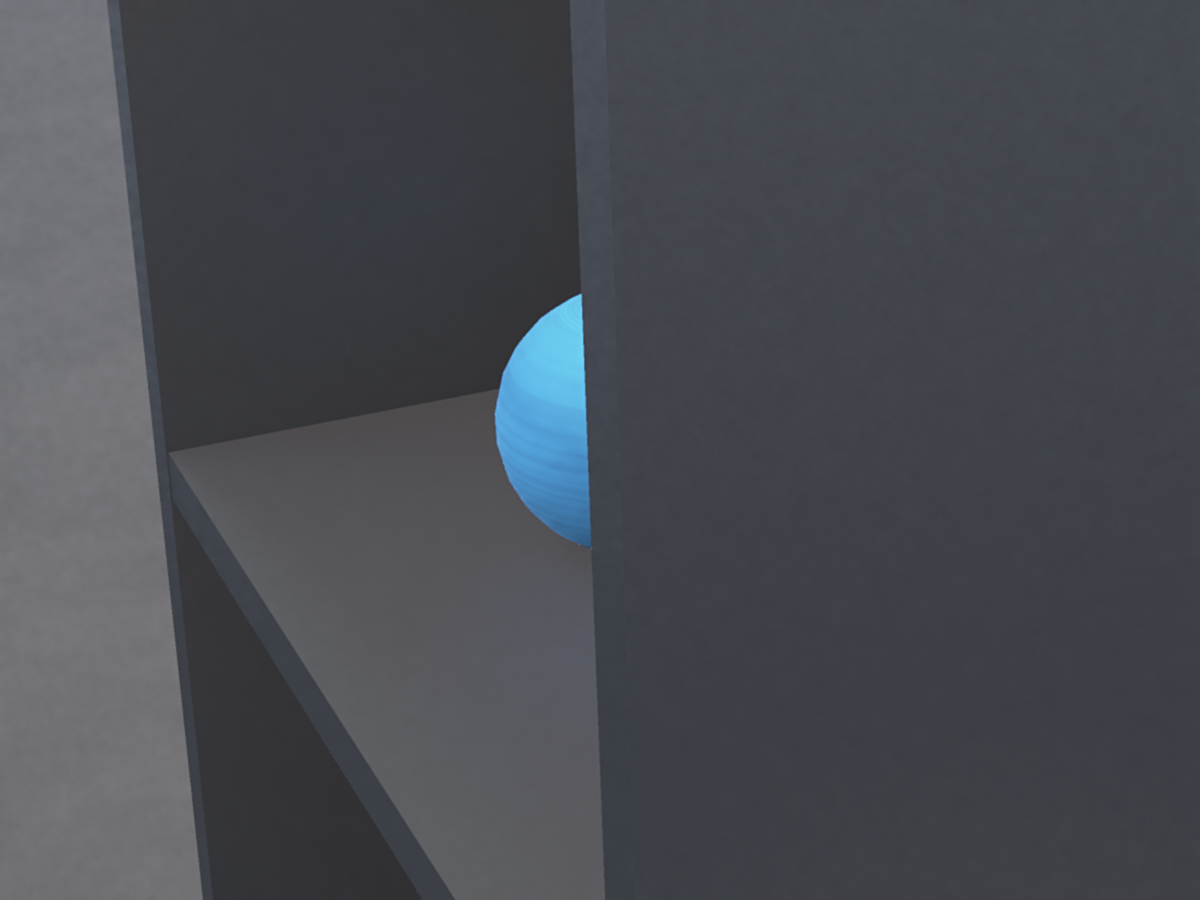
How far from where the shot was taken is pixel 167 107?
665 mm

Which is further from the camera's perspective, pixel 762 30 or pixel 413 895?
pixel 413 895

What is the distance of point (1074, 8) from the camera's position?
40.3 centimetres

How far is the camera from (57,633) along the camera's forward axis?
112.7cm

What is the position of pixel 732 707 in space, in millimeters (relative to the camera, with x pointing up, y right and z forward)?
(-36, 18, 427)

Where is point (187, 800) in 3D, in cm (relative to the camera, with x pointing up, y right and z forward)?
(-11.6, -13.7, 101.9)

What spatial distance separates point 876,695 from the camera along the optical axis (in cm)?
43.5

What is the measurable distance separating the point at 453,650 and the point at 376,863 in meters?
0.17

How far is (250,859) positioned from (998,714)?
342 mm

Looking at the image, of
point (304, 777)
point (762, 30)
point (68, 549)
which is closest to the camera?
point (762, 30)

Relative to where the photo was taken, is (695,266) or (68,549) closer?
(695,266)

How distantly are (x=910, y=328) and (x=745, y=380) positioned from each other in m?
0.02

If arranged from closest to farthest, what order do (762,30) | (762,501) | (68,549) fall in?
(762,30)
(762,501)
(68,549)

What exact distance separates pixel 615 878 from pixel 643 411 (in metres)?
0.08

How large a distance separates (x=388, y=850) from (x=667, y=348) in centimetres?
38.6

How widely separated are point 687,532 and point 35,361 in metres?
0.98

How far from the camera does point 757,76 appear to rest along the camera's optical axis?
38.9 cm

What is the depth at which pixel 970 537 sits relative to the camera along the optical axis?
430 millimetres

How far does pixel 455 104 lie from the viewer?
2.265ft

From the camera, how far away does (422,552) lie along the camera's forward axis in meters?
0.65

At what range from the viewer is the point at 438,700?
1.944 ft

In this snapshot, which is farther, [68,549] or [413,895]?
[68,549]

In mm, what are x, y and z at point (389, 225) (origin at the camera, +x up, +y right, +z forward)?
(51, -48, 696)
